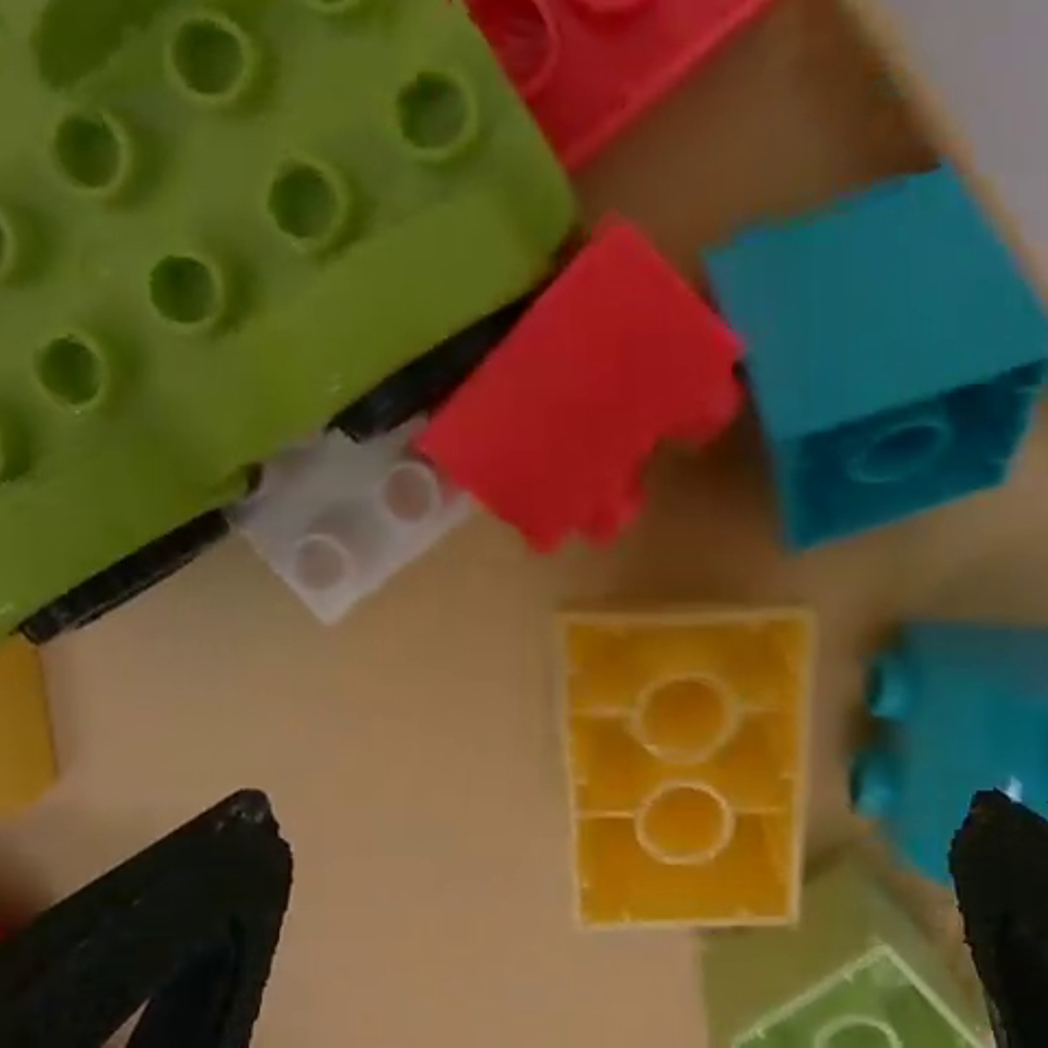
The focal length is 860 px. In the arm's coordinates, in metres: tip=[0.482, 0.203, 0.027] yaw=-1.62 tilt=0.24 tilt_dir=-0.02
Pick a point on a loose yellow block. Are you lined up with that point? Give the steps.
Loose yellow block: pixel (684, 758)
Going straight down, the gripper lands at: (615, 751)
Error right in the picture ≈ 0.010 m
Error up in the picture ≈ 0.000 m
Picture right, in the arm's axes = (cos(yaw), sin(yaw)) = (cos(-1.62), sin(-1.62)) = (-0.049, -0.999)
Picture up, in the arm's axes = (-sin(yaw), cos(yaw)) = (0.999, -0.049)
Move = error right × picture right + error up × picture up = 0.010 × (-0.049, -0.999) + 0.000 × (0.999, -0.049) = (0.000, -0.010) m
Target = tip + move = (0.482, 0.203) + (0.000, -0.010) = (0.482, 0.193) m
Length of the move = √(0.000² + (-0.010)²) = 0.010 m
Lined up (within 0.02 m)? 0.010 < 0.02, so yes
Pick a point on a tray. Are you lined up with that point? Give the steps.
Tray: pixel (396, 765)
Going straight down, the gripper lands at: (615, 751)
Error right in the picture ≈ -0.035 m
Error up in the picture ≈ -0.013 m
Picture right, in the arm's axes = (cos(yaw), sin(yaw)) = (cos(-1.62), sin(-1.62)) = (-0.049, -0.999)
Picture up, in the arm's axes = (-sin(yaw), cos(yaw)) = (0.999, -0.049)
Move = error right × picture right + error up × picture up = -0.035 × (-0.049, -0.999) + (-0.013) × (0.999, -0.049) = (-0.011, 0.036) m
Target = tip + move = (0.482, 0.203) + (-0.011, 0.036) = (0.471, 0.239) m
Length of the move = √((-0.011)² + 0.036²) = 0.038 m
Lined up (within 0.02 m)? 0.038 ≥ 0.02, so no
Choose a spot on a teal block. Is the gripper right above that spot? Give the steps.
Teal block: pixel (1040, 743)
Going straight down, the gripper lands at: (615, 751)
Error right in the picture ≈ 0.055 m
Error up in the picture ≈ 0.004 m
Picture right, in the arm's axes = (cos(yaw), sin(yaw)) = (cos(-1.62), sin(-1.62)) = (-0.049, -0.999)
Picture up, in the arm's axes = (-sin(yaw), cos(yaw)) = (0.999, -0.049)
Move = error right × picture right + error up × picture up = 0.055 × (-0.049, -0.999) + 0.004 × (0.999, -0.049) = (0.001, -0.055) m
Target = tip + move = (0.482, 0.203) + (0.001, -0.055) = (0.483, 0.148) m
Length of the move = √(0.001² + (-0.055)²) = 0.055 m
Lined up (within 0.02 m)? 0.055 ≥ 0.02, so no
